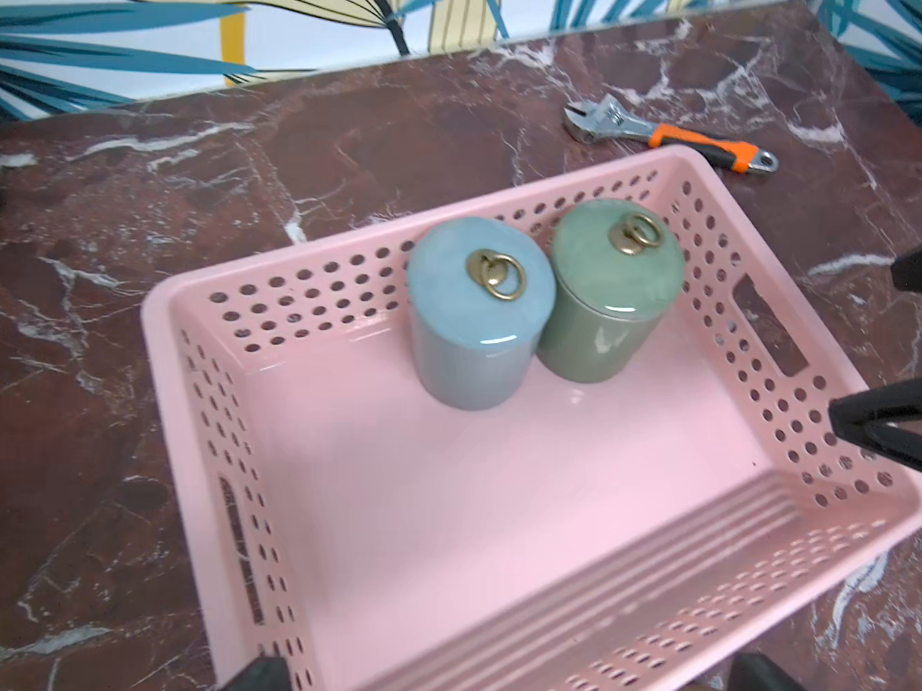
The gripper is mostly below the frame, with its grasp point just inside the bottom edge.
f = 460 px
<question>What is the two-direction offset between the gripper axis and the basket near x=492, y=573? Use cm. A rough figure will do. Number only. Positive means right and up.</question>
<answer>-1, -12</answer>
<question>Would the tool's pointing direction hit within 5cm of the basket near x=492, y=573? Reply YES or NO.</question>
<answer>NO</answer>
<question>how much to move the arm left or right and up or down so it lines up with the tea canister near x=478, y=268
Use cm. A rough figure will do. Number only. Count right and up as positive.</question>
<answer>-1, 4</answer>
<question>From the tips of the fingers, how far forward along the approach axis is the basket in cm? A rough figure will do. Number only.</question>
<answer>14</answer>
